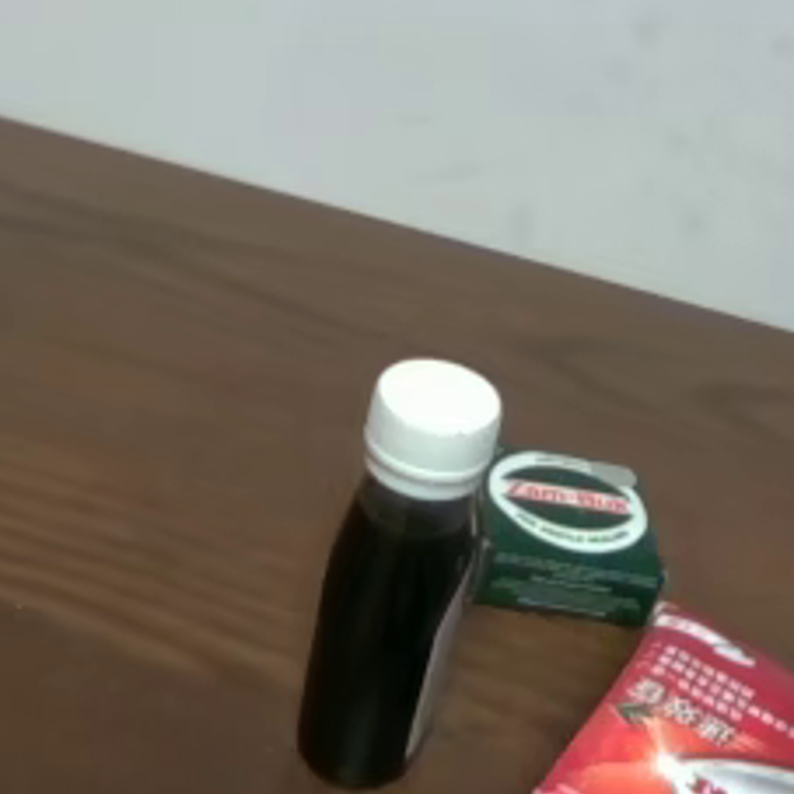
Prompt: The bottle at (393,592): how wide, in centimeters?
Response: 3.4 cm

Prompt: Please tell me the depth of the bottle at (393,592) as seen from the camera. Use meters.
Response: 0.267 m

